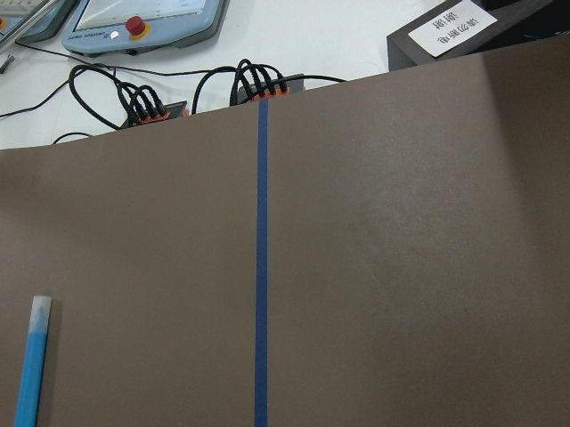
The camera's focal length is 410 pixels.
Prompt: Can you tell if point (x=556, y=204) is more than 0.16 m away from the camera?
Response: Yes.

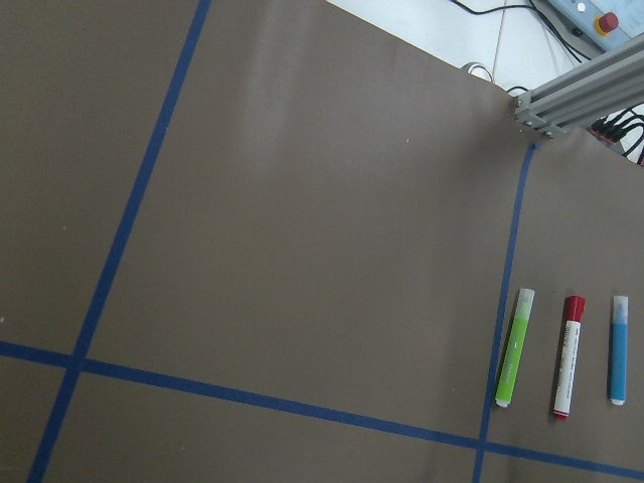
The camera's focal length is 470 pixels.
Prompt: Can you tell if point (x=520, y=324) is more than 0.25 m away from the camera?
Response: Yes.

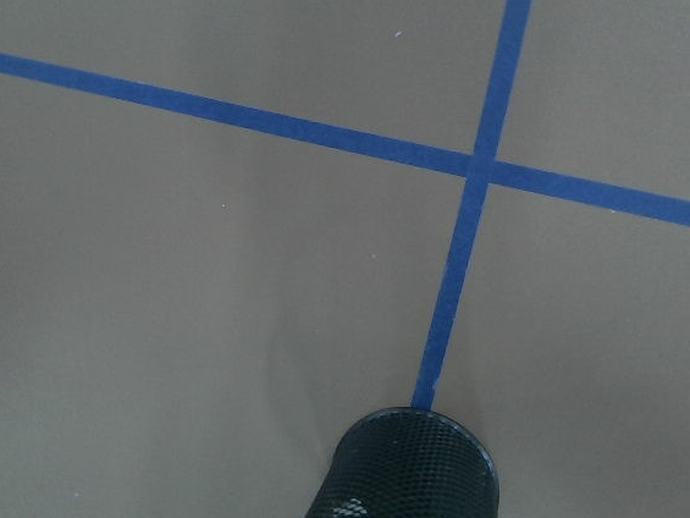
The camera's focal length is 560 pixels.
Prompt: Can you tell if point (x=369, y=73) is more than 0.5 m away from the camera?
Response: No.

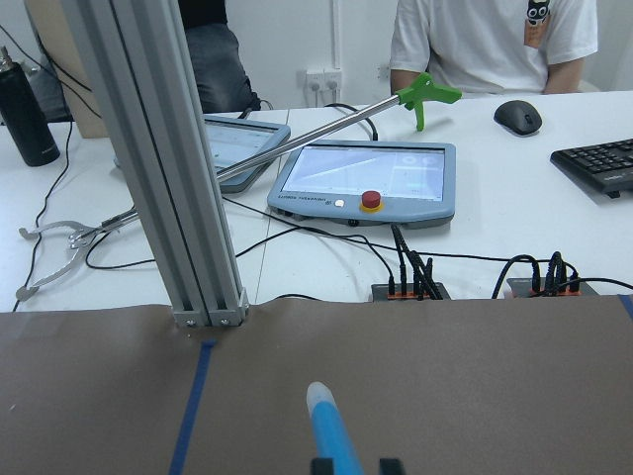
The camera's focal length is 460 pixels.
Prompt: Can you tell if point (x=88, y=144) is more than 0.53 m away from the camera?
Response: Yes.

